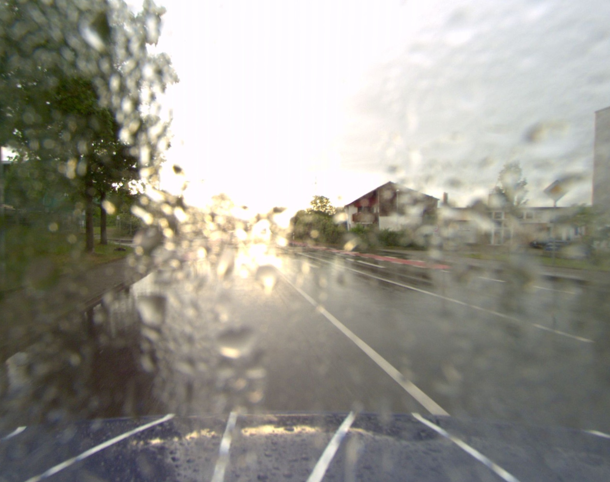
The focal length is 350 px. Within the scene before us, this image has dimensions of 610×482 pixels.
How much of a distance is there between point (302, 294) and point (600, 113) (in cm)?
3166

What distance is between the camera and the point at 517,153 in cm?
2572

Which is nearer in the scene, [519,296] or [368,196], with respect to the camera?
[519,296]

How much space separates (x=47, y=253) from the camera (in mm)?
12933

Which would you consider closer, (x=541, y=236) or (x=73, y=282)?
(x=73, y=282)

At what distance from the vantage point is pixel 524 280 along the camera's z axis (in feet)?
41.7

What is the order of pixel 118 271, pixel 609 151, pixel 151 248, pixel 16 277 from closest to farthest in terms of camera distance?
1. pixel 16 277
2. pixel 118 271
3. pixel 151 248
4. pixel 609 151

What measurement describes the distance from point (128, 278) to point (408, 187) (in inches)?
1793

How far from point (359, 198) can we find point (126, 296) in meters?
52.7

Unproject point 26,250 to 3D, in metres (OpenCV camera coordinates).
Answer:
(-10.98, 0.37, 12.06)

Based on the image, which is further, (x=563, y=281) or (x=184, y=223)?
(x=184, y=223)

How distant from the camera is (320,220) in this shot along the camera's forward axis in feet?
159

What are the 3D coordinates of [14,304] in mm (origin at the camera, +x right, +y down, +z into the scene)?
(-6058, 1341, 6356)

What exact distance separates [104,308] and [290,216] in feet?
190

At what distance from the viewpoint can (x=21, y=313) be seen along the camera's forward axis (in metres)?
5.73

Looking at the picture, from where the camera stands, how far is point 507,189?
26033mm

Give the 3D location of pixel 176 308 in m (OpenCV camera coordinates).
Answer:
(-2.79, 1.44, 7.21)

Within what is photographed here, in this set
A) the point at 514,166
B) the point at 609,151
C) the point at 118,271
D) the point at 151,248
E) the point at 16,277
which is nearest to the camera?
the point at 16,277

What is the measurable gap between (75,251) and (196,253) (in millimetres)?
7854

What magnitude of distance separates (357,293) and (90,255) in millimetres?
11157

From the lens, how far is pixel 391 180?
167 ft

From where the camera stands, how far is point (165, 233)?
45.5 meters

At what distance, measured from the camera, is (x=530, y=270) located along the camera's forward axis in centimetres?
1442
